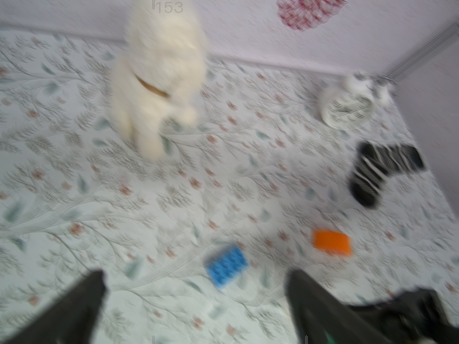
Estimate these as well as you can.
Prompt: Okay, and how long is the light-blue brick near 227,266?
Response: 6.5 cm

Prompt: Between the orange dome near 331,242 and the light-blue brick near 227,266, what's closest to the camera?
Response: The light-blue brick

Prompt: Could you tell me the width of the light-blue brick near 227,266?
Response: 3.4 cm

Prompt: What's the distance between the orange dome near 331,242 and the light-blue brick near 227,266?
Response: 21.3 cm

